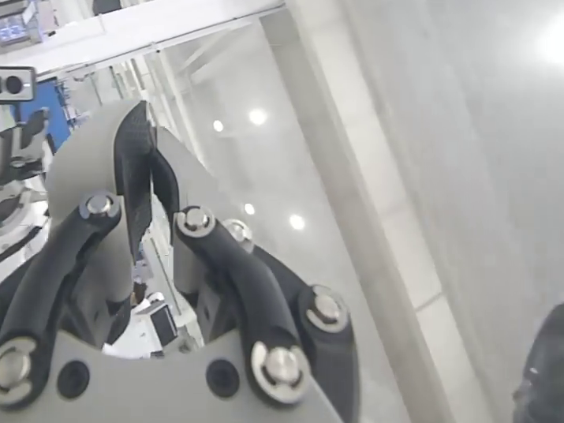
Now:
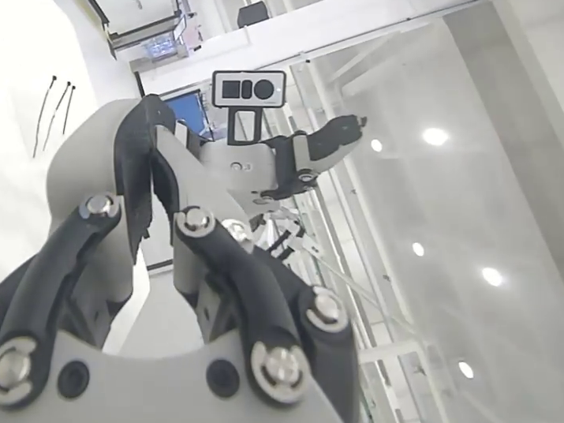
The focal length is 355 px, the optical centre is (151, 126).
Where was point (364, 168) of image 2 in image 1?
[208, 146]
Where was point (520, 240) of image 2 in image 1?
[311, 194]
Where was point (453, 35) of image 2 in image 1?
[266, 34]
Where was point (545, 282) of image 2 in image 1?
[328, 225]
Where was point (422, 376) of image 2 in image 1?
hidden
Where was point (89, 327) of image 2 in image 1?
on the gripper
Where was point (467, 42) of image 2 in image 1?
[273, 39]
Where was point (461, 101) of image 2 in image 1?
[270, 87]
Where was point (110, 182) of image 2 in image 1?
on the gripper
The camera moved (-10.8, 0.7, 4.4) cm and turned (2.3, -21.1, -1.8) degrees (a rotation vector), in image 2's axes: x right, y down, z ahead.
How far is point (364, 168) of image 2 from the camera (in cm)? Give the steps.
Match in image 1: (208, 146)
Lens distortion: small
Corrected for the turn = (208, 146) rotated by (-2.3, 21.1, 1.8) degrees = (357, 169)
Shift in x = 357 - 364 = -7 px, too small to triangulate
Depth ≈ 462.9 cm
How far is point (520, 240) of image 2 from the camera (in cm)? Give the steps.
Match in image 1: (311, 194)
Lens distortion: too large to triangulate
Depth ≈ 290.6 cm
